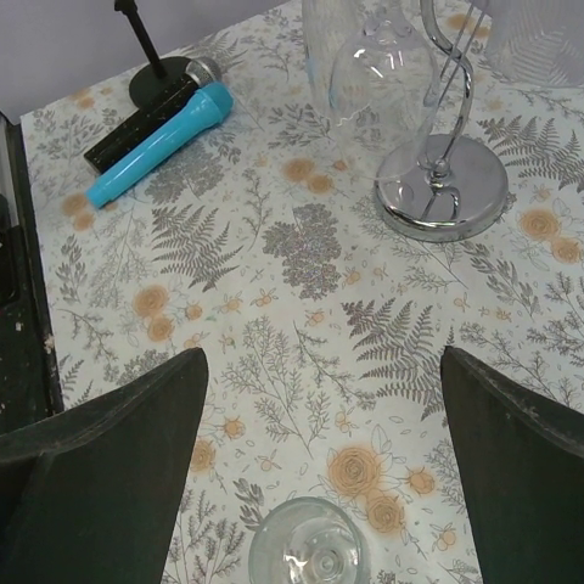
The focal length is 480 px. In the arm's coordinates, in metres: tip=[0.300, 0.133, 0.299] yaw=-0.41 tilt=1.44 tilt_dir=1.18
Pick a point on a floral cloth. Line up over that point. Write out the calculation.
Floral cloth: pixel (250, 254)
Going straight down, the gripper lands at: (376, 507)
Error right in the image ≈ -0.128 m
Error up in the image ≈ 0.266 m
Image right, in the arm's axes = (cos(yaw), sin(yaw)) = (cos(-0.41), sin(-0.41)) = (0.917, -0.399)
Image up, in the arm's axes = (-sin(yaw), cos(yaw)) = (0.399, 0.917)
Move = error right * image right + error up * image up = -0.128 * (0.917, -0.399) + 0.266 * (0.399, 0.917) = (-0.011, 0.295) m
Goal = tip + move = (0.300, 0.133) + (-0.011, 0.295) = (0.289, 0.428) m
Length of the move = sqrt((-0.011)^2 + 0.295^2) = 0.295 m
Lined up before moving (within 0.02 m)? 0.295 >= 0.02, so no
